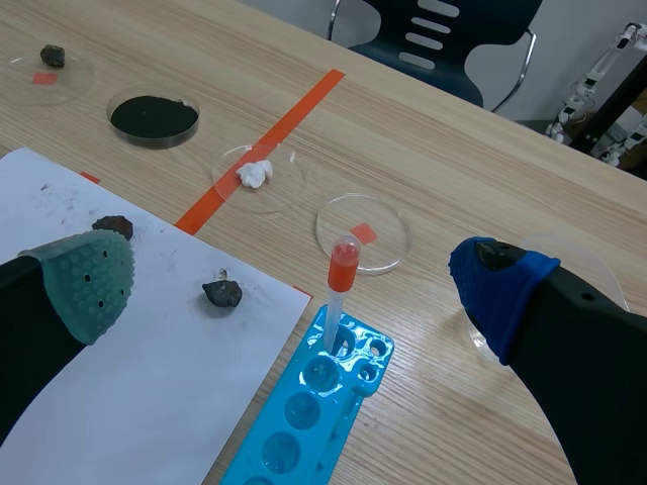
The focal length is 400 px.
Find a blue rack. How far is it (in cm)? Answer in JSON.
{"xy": [293, 445], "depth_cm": 19.8}
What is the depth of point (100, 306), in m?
0.099
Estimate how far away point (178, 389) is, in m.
0.267
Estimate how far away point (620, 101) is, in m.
1.538
